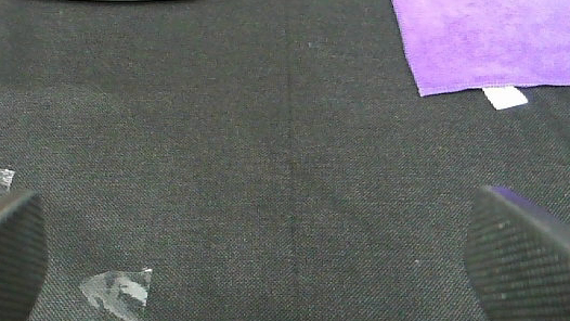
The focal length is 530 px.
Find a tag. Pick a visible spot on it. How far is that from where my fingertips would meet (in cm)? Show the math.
Where the fingertips would meet: at (256, 227), depth ≈ 12.1 cm
Tag: at (506, 98), depth ≈ 39.4 cm
Ahead = object depth - fingertip depth = 39.4 - 12.1 = 27.3 cm
Right of the fingertips ≈ 18.3 cm
Down from the fingertips ≈ -2.4 cm
Total distance = sqrt(ahead^2 + right^2 + down^2) = sqrt(27.3^2 + 18.3^2 + (-2.4)^2) = 33.0 cm
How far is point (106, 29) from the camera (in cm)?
43.9
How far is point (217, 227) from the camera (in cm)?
33.2
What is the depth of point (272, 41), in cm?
43.0
